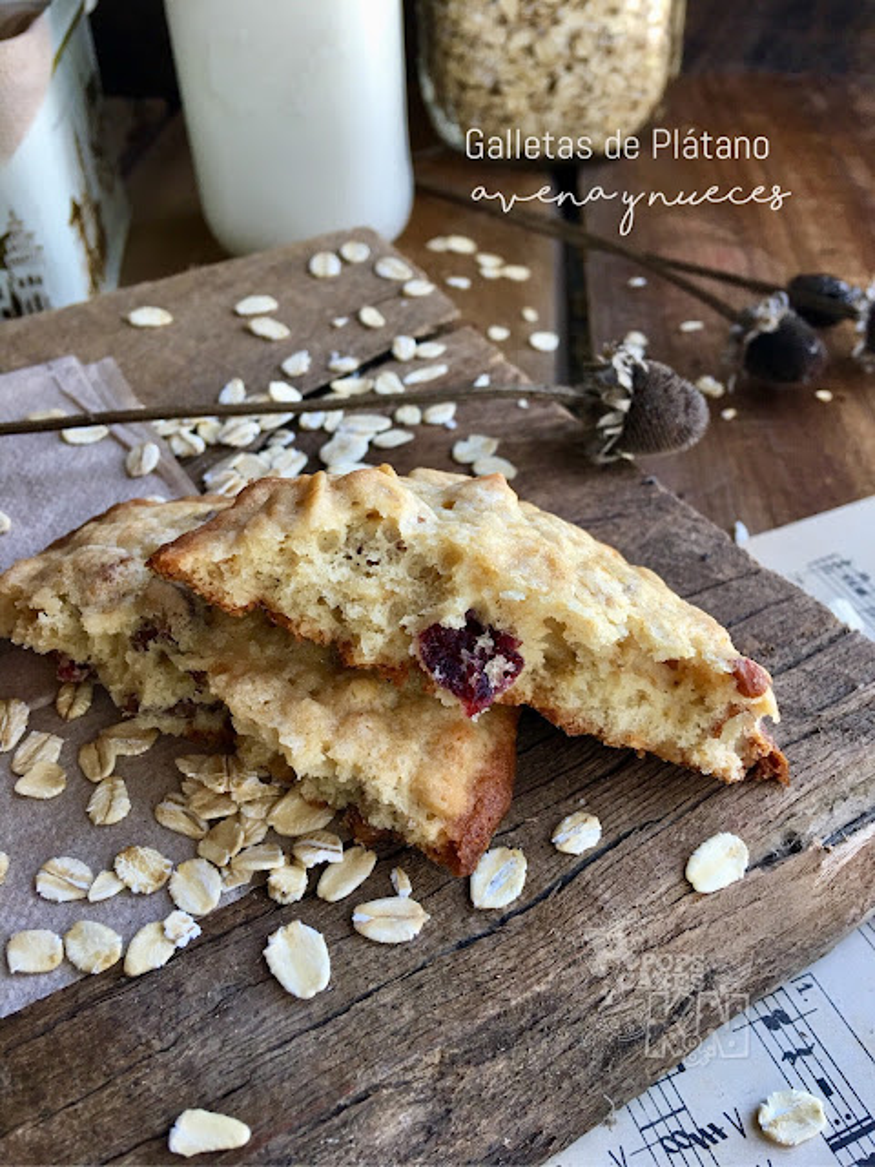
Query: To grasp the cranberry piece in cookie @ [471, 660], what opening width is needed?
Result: ~0.5 in.
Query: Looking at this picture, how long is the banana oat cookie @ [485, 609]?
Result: ~3.0 in.
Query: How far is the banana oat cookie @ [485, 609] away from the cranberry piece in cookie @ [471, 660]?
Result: ~0.3 in.
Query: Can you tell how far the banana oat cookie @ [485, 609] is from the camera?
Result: ~8.7 in.
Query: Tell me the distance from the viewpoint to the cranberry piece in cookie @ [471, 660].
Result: ~8.7 in.
